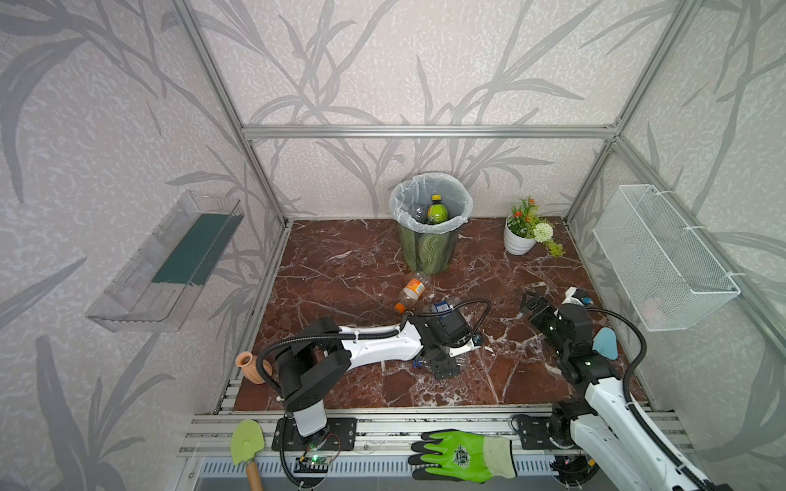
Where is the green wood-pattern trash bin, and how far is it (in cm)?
(427, 254), 96.2 cm
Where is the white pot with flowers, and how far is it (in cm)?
(525, 226), 102.9 cm
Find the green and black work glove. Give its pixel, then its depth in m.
(453, 455), 0.709 m
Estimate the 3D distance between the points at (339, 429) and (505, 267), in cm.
72.4
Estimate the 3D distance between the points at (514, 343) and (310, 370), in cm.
65.6
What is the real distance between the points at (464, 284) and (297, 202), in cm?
73.0
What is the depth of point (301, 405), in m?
0.455
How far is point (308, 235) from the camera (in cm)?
118.3
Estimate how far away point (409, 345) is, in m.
0.565
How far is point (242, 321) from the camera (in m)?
0.996
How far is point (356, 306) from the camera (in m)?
0.985
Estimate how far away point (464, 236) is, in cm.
117.5
